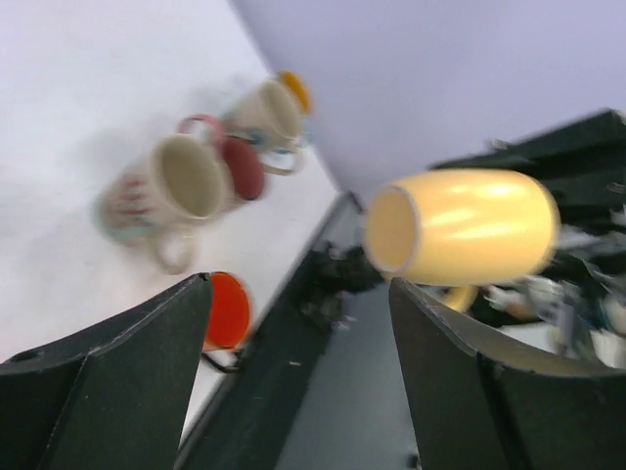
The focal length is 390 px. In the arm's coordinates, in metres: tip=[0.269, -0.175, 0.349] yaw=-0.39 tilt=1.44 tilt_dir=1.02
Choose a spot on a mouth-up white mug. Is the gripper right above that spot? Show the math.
Mouth-up white mug: at (177, 186)
Where the gripper would land: (13, 365)
Error right in the image: about 0.083 m
Error up in the image: about 0.210 m
Image right, in the arm's axes = (cos(yaw), sin(yaw)) = (cos(-0.39), sin(-0.39)) = (0.925, -0.380)
Image up, in the arm's axes = (-sin(yaw), cos(yaw)) = (0.380, 0.925)
Move = error right * image right + error up * image up = 0.083 * (0.925, -0.380) + 0.210 * (0.380, 0.925) = (0.157, 0.163) m
Goal = tip + move = (0.269, -0.175) + (0.157, 0.163) = (0.426, -0.012) m
Distance to move = sqrt(0.157^2 + 0.163^2) = 0.226 m
Lined up (within 0.02 m)? 0.226 >= 0.02, so no
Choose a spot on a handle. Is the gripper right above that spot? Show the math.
Handle: at (183, 230)
Where the gripper would land: (13, 365)
Error right in the image: about 0.070 m
Error up in the image: about 0.126 m
Image right, in the arm's axes = (cos(yaw), sin(yaw)) = (cos(-0.39), sin(-0.39)) = (0.925, -0.380)
Image up, in the arm's axes = (-sin(yaw), cos(yaw)) = (0.380, 0.925)
Move = error right * image right + error up * image up = 0.070 * (0.925, -0.380) + 0.126 * (0.380, 0.925) = (0.113, 0.090) m
Goal = tip + move = (0.269, -0.175) + (0.113, 0.090) = (0.382, -0.085) m
Distance to move = sqrt(0.113^2 + 0.090^2) = 0.144 m
Lined up (within 0.02 m)? 0.144 >= 0.02, so no
